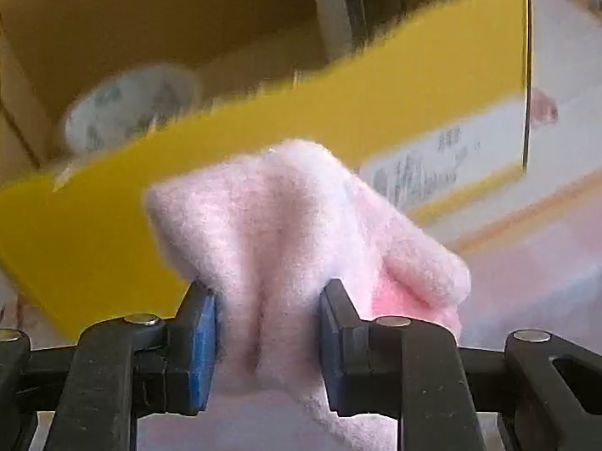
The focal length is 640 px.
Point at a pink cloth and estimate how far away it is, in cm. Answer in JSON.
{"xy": [301, 231], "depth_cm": 14.1}
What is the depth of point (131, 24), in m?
0.417
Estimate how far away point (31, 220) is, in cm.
22.0
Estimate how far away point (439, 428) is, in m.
0.065
